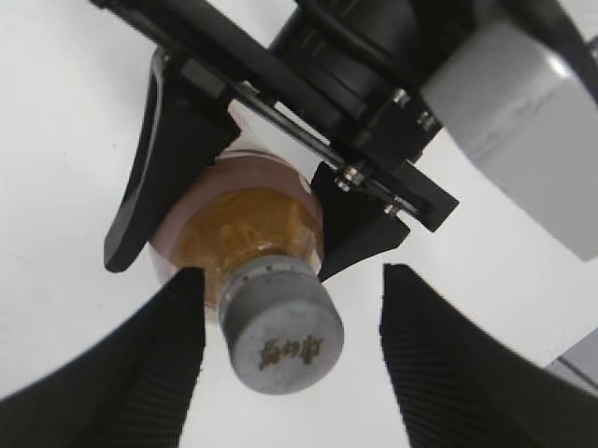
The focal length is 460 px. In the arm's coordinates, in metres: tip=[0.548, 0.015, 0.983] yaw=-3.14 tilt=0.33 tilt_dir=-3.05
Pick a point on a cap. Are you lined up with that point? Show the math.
Cap: pixel (281, 324)
Going straight down, the gripper lands at: (296, 303)
Gap right in the picture ≈ -0.008 m
Gap up in the picture ≈ 0.003 m
Picture right, in the arm's axes = (cos(yaw), sin(yaw)) = (cos(-3.14), sin(-3.14)) = (-1.000, -0.002)
Picture up, in the arm's axes = (-sin(yaw), cos(yaw)) = (0.002, -1.000)
Move = gap right × picture right + gap up × picture up = -0.008 × (-1.000, -0.002) + 0.003 × (0.002, -1.000) = (0.008, -0.003) m
Target = tip + move = (0.548, 0.015) + (0.008, -0.003) = (0.556, 0.012) m
Distance to move = √(0.008² + (-0.003)²) = 0.009 m
Lined up (within 0.02 m)? 0.009 < 0.02, so yes
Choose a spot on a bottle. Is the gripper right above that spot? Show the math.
Bottle: pixel (246, 224)
Going straight down, the gripper lands at: (296, 303)
Gap right in the picture ≈ -0.006 m
Gap up in the picture ≈ 0.011 m
Picture right, in the arm's axes = (cos(yaw), sin(yaw)) = (cos(-3.14), sin(-3.14)) = (-1.000, -0.002)
Picture up, in the arm's axes = (-sin(yaw), cos(yaw)) = (0.002, -1.000)
Move = gap right × picture right + gap up × picture up = -0.006 × (-1.000, -0.002) + 0.011 × (0.002, -1.000) = (0.006, -0.011) m
Target = tip + move = (0.548, 0.015) + (0.006, -0.011) = (0.554, 0.004) m
Distance to move = √(0.006² + (-0.011)²) = 0.013 m
Lined up (within 0.02 m)? 0.013 < 0.02, so yes
